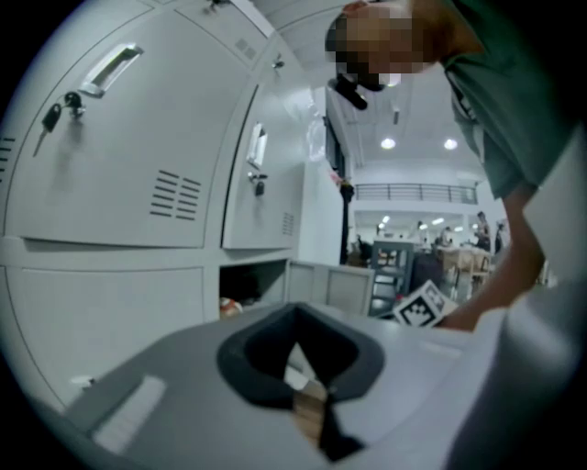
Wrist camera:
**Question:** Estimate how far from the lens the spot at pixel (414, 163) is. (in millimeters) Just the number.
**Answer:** 4749

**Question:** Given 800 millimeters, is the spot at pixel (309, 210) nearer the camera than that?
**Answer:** yes

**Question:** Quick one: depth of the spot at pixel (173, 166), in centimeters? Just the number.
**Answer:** 14.3

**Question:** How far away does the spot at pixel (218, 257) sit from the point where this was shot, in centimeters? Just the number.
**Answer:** 22.3

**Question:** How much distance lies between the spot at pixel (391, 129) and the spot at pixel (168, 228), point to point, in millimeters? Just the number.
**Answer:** 6401

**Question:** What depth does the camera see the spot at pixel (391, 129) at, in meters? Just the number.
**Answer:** 3.691

